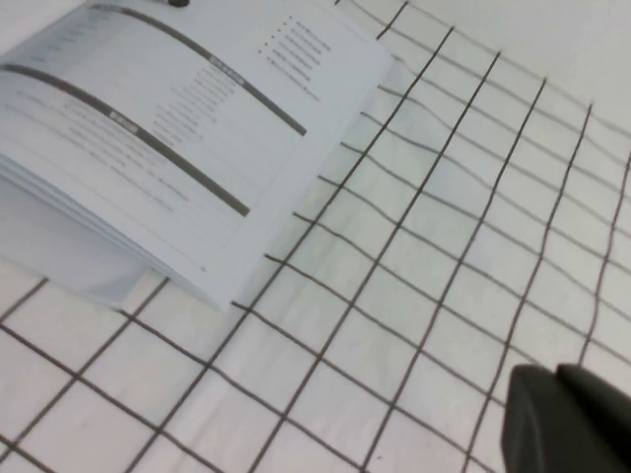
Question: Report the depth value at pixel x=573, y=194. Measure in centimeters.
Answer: 46.8

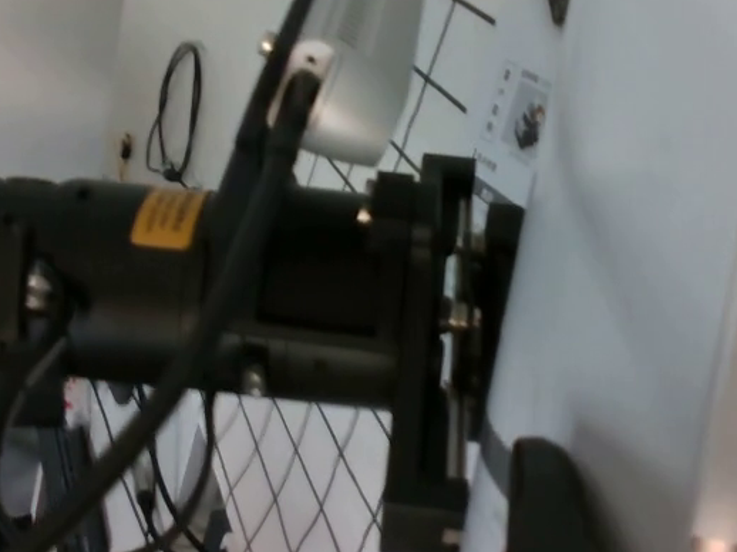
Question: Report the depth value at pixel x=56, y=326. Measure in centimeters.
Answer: 23.5

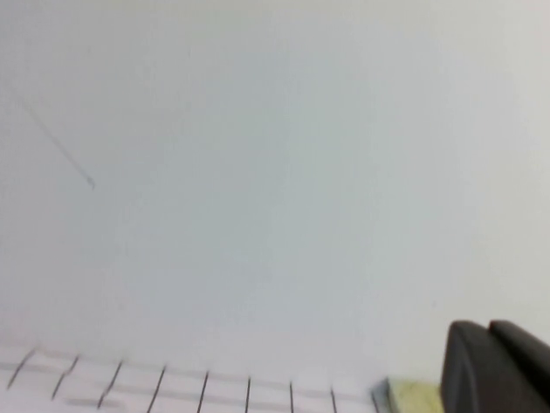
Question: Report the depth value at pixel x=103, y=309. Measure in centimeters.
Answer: 57.2

